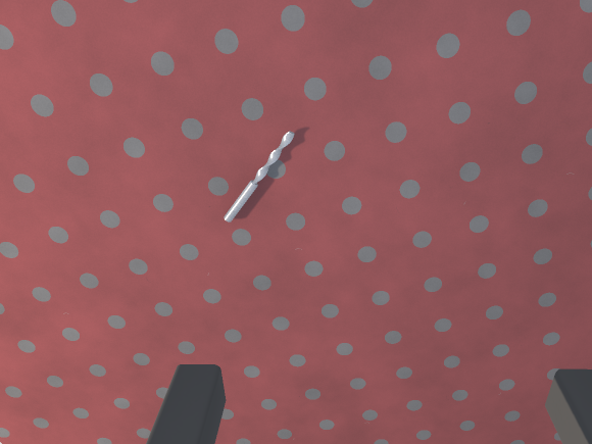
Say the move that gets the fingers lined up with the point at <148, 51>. Left 12.0 centimeters, up 2.9 centimeters
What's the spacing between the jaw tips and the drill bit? 23.4 centimeters
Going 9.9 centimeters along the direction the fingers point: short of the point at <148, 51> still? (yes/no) Yes
